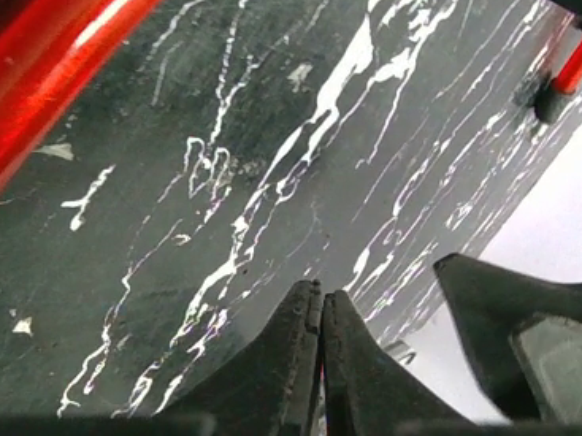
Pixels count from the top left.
range to the surface at (551, 32) ... 33 cm
the surface at (360, 352) depth estimate ... 10 cm
the surface at (468, 289) z distance from camera ... 30 cm
lens-to-surface at (508, 362) distance ... 30 cm
